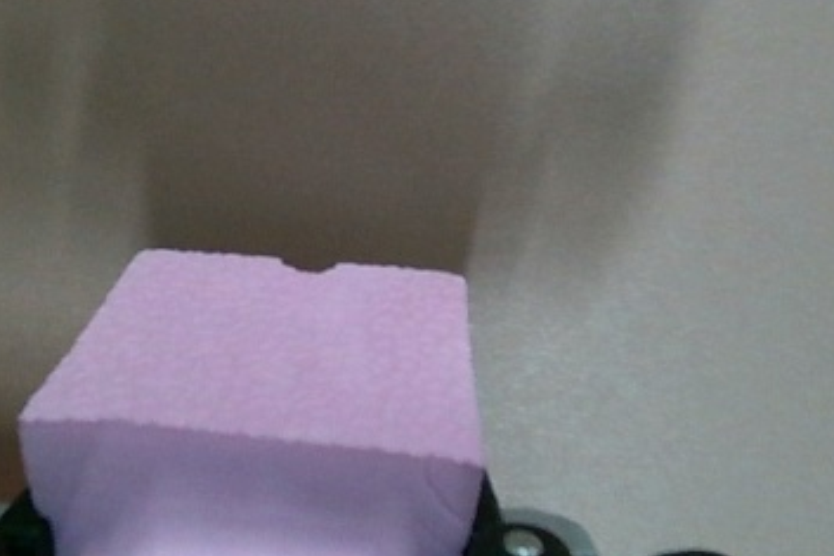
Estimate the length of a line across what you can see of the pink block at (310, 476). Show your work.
True span ≈ 5.9 cm
Edge pixels: (29, 476), (480, 476)
Span in pixels = 480 - 29 = 451 px
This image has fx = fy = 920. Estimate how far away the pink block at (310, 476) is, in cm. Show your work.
Distance from the camera = focal length * true span / span in pixels = 920 * 5.9 / 451 = 12.0 cm
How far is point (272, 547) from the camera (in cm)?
11.7
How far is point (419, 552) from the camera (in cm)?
11.4
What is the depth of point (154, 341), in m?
0.13
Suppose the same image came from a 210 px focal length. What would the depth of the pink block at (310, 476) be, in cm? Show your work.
Distance from the camera = focal length * true span / span in pixels = 210 * 5.9 / 451 = 2.7 cm
